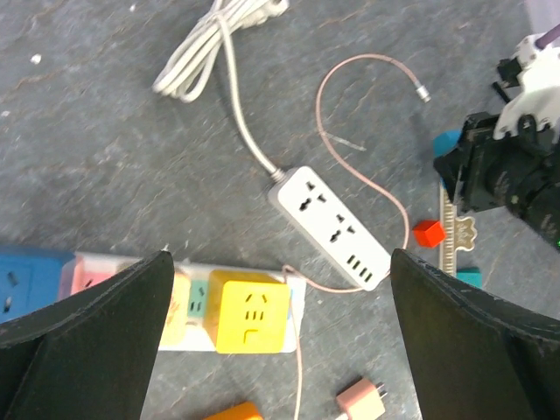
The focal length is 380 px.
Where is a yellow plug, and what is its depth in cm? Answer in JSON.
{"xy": [247, 297], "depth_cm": 31.1}
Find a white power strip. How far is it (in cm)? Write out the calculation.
Location: (301, 196)
Edges: (315, 246), (350, 211)
Span in the image = √((350 - 315)² + (246 - 211)²) = 49 px
Actual span ≈ 5.4 cm
Depth = focal length × actual span / span in the image = 380 × 5.4 / 49 = 41.9 cm
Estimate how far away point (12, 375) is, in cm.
6.1
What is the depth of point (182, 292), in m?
0.293
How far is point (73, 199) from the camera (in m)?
0.342
